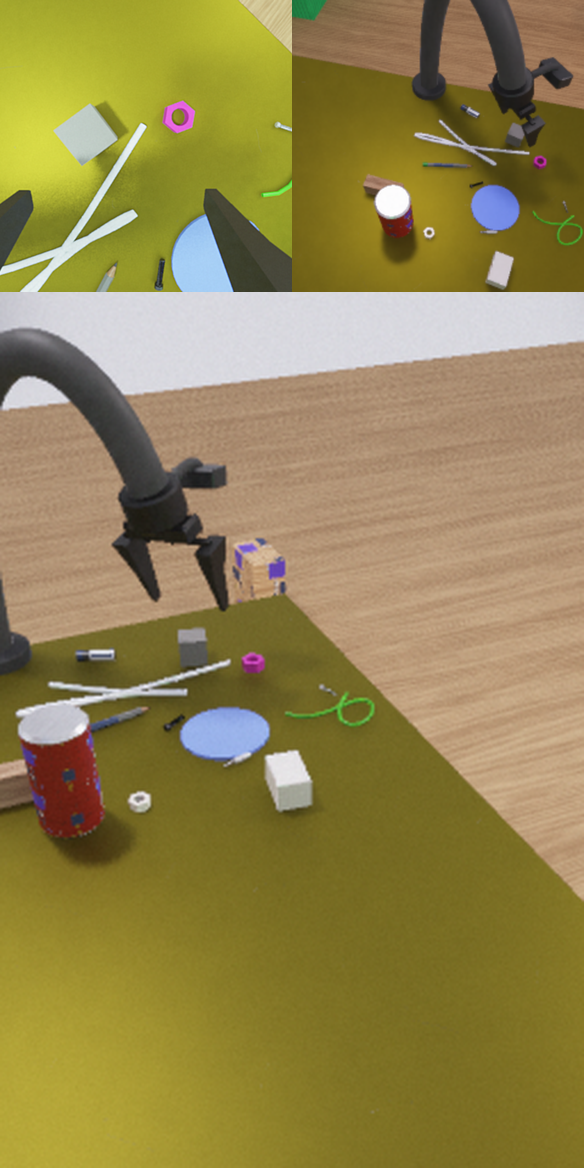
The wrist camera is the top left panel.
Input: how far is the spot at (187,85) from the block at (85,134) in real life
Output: 11.0 centimeters
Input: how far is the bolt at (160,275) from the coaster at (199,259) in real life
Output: 4.3 centimeters
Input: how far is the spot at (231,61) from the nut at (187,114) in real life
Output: 7.0 centimeters
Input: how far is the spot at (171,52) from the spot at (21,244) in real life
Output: 23.4 centimeters
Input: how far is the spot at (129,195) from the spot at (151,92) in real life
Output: 10.3 centimeters
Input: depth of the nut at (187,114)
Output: 22.7 centimeters
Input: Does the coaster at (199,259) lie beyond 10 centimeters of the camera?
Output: Yes
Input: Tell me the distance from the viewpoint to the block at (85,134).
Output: 19.2 centimeters
